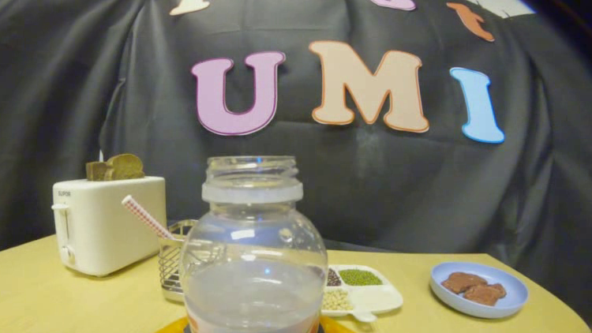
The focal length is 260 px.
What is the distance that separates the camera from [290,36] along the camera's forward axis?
0.727m

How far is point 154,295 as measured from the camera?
0.258 meters

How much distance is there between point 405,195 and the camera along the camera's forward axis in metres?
0.662

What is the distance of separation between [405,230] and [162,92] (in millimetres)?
916

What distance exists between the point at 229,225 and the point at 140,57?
1.100m

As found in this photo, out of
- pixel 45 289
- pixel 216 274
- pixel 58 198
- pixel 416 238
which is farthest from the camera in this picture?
pixel 416 238

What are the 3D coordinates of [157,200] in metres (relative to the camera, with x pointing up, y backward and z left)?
(-0.068, -0.453, 0.271)

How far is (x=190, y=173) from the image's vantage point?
0.751 meters

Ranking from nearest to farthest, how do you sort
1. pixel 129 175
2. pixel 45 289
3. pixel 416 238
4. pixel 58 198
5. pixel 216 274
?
1. pixel 216 274
2. pixel 45 289
3. pixel 58 198
4. pixel 129 175
5. pixel 416 238

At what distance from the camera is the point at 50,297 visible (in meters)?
0.174

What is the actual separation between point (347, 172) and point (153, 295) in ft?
1.840

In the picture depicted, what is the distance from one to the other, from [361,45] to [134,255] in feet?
2.780

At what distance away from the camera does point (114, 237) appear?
325 millimetres

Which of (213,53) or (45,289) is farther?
(213,53)

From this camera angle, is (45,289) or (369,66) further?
(369,66)

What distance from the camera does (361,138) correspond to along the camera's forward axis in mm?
682

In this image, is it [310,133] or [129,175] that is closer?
[129,175]

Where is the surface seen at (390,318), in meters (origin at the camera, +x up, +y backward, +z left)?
(-0.196, -0.242, -0.122)

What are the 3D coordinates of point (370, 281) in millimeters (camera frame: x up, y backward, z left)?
(-179, -323, -112)

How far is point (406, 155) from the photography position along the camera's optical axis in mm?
666

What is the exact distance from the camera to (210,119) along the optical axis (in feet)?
2.464

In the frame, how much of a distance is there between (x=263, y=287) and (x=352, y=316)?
9.18 inches

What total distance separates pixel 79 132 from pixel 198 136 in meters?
0.493
